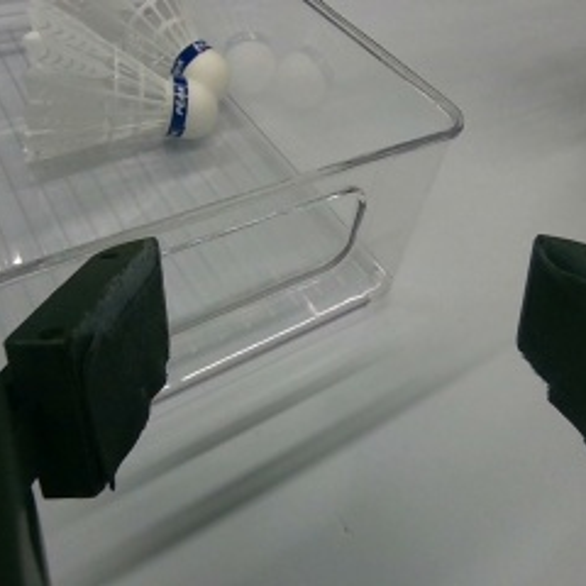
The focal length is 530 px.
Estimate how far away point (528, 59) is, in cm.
35.1
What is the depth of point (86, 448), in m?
0.074
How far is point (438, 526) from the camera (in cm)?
15.7
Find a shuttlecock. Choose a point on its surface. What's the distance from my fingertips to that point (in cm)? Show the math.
Where the fingertips would meet: pixel (331, 270), depth ≈ 10.8 cm
Shuttlecock: pixel (103, 101), depth ≈ 20.6 cm
Forward = object depth - fingertip depth = 20.6 - 10.8 = 9.8 cm
Right of the fingertips ≈ -8.4 cm
Down from the fingertips ≈ -7.0 cm
Total distance = √(forward² + right² + down²) = √(9.8² + (-8.4)² + (-7.0)²) = 14.7 cm
